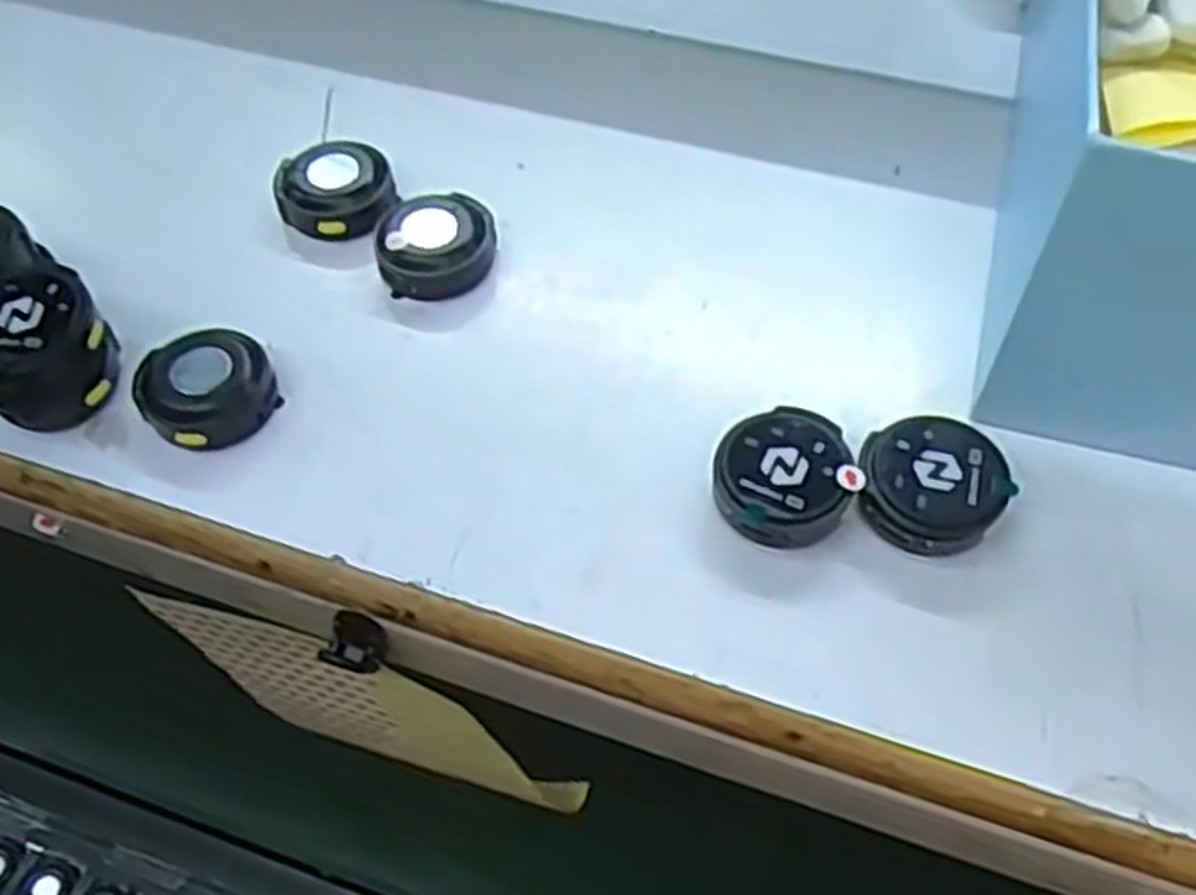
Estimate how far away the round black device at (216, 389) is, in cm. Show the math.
Edges: (131, 389), (279, 389)
Real size ~ 3.5 cm
Size in pixels = 279 - 131 = 148 px
Focal length ~ 1100 px
Depth = focal length * real size / size in pixels = 1100 * 3.5 / 148 = 26.0 cm
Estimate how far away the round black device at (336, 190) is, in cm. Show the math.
Edges: (273, 193), (397, 193)
Real size ~ 3.4 cm
Size in pixels = 397 - 273 = 124 px
Depth = focal length * real size / size in pixels = 1100 * 3.4 / 124 = 30.2 cm
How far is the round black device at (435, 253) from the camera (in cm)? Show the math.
Edges: (374, 246), (497, 246)
Real size ~ 3.2 cm
Size in pixels = 497 - 374 = 123 px
Depth = focal length * real size / size in pixels = 1100 * 3.2 / 123 = 28.6 cm
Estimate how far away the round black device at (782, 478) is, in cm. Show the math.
Edges: (712, 462), (853, 462)
Real size ~ 3.1 cm
Size in pixels = 853 - 712 = 141 px
Depth = focal length * real size / size in pixels = 1100 * 3.1 / 141 = 24.2 cm
